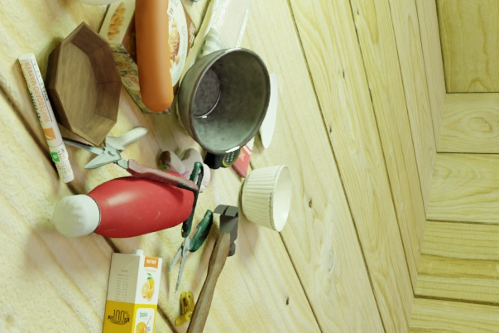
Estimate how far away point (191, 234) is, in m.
1.067
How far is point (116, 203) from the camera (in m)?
0.848
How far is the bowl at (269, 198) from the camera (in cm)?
131.5
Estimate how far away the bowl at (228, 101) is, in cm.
102.6
